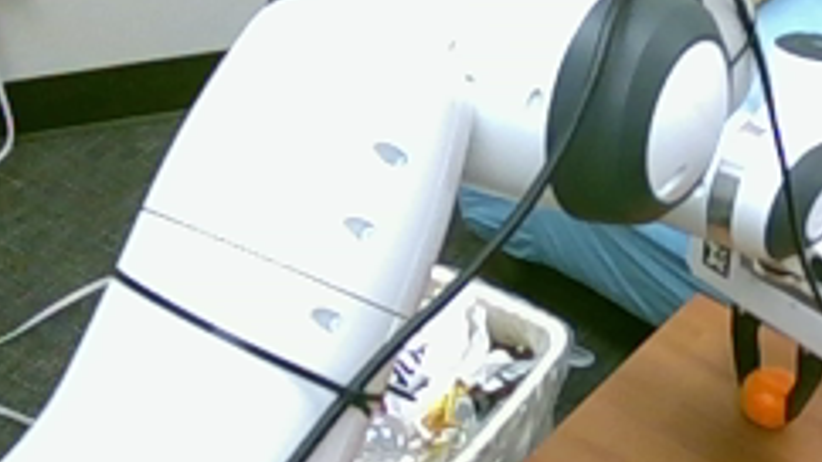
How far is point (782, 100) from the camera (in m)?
0.953
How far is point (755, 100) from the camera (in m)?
0.742
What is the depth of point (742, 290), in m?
1.146
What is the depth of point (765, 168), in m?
0.927
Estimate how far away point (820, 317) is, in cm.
108.5
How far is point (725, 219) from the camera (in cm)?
94.8
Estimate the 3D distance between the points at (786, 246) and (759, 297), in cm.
19.0
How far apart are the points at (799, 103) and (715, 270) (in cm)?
24.0
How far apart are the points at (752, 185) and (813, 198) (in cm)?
4.3
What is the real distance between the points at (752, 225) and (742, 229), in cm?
0.9
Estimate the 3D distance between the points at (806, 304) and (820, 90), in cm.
19.9
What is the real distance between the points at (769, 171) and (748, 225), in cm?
4.0
